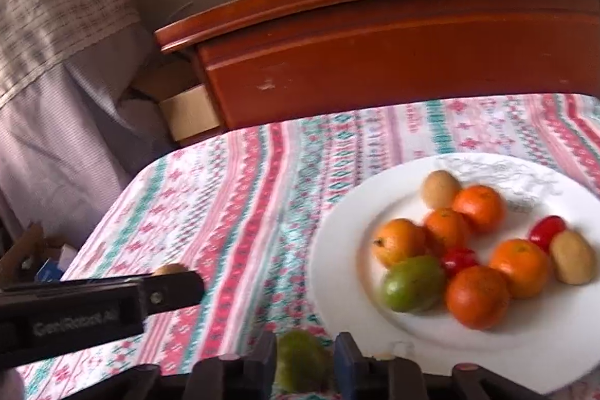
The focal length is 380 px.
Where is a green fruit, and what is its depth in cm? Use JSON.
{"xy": [412, 284], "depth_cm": 18.9}
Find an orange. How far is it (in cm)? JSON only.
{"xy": [521, 260], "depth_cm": 17.5}
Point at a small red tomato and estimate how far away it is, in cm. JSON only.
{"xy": [455, 260], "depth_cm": 19.5}
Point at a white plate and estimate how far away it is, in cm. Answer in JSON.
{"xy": [552, 337], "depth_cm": 15.8}
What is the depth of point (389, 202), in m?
0.270
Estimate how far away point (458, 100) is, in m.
0.344
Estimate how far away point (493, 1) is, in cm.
26.9
